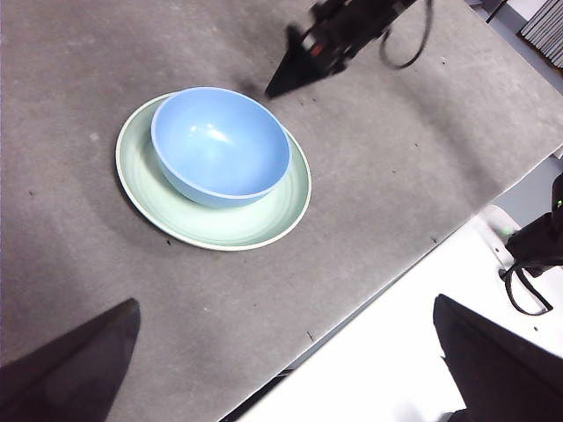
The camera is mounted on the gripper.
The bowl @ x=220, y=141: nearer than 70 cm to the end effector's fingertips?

yep

